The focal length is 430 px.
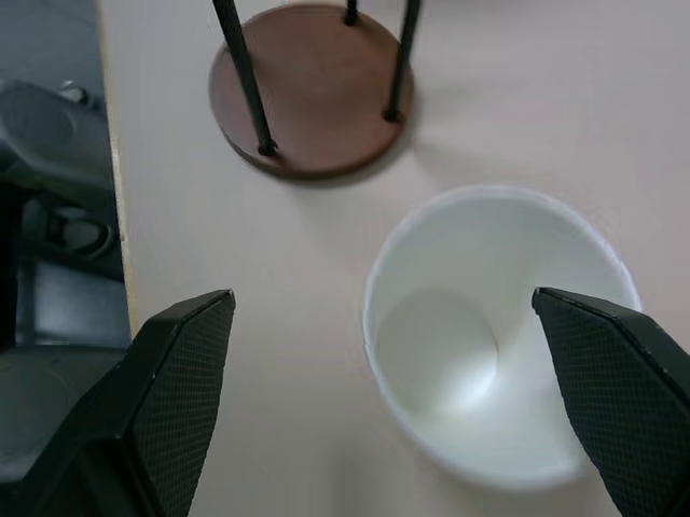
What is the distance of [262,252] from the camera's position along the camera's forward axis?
201mm

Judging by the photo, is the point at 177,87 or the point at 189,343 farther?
the point at 177,87

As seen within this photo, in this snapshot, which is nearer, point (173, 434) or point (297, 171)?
point (173, 434)

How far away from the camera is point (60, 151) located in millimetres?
365

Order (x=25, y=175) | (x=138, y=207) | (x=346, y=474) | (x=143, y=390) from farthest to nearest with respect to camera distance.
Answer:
(x=25, y=175), (x=138, y=207), (x=346, y=474), (x=143, y=390)

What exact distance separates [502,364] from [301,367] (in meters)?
0.08

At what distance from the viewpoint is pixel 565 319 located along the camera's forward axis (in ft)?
0.29

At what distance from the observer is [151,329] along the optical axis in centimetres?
7.3

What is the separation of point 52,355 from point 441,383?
1.016 ft

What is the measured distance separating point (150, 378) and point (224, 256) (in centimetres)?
14.2

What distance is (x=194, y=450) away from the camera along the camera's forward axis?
2.95 inches

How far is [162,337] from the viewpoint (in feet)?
0.23

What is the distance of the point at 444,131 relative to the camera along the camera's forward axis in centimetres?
22.1

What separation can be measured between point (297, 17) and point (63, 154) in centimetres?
25.8

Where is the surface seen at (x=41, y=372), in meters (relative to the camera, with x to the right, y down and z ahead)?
(-0.222, 0.083, 0.314)

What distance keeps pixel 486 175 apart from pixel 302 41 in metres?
0.12

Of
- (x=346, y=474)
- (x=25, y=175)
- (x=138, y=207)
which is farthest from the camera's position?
(x=25, y=175)

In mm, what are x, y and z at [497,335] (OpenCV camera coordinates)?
(67, 32, 183)

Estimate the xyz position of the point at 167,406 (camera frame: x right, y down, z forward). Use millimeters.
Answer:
(-26, 22, 65)

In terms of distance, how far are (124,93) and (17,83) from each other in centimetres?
20.7

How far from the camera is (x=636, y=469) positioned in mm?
68

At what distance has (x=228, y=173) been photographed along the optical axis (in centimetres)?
21.2
